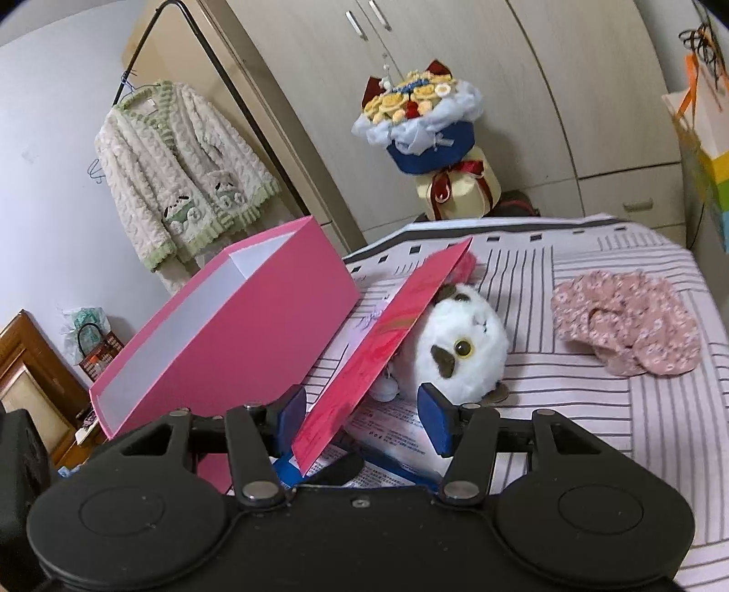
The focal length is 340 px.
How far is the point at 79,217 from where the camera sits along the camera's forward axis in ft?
3.635

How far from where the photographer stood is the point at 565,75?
1.813 ft

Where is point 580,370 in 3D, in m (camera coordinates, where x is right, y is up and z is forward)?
(0.146, -0.037, 0.190)

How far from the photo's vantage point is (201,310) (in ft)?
1.452

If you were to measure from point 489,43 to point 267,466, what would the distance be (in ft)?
3.039

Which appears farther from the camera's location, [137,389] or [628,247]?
[137,389]

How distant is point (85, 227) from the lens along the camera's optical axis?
1.142m

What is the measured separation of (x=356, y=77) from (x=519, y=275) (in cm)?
79.3

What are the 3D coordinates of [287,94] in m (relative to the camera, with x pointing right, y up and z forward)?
(-0.223, 0.679, 0.864)

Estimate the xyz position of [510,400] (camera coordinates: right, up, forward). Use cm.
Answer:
(9.9, -5.6, 20.4)

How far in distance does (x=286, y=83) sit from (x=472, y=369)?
3.375 feet

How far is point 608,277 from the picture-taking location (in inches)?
7.24

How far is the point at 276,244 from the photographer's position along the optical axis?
0.404m

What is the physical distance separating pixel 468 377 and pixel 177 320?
0.387m

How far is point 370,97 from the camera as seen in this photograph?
66.7 centimetres

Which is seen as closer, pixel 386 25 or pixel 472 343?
pixel 472 343

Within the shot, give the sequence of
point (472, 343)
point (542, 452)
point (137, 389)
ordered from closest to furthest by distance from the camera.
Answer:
1. point (542, 452)
2. point (472, 343)
3. point (137, 389)

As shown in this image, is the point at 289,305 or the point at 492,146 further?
the point at 492,146

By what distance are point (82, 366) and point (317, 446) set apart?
1501 mm

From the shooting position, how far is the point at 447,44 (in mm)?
623

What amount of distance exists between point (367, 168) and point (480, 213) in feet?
1.337

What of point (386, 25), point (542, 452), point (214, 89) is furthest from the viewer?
point (214, 89)

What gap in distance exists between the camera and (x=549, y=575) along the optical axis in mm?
32
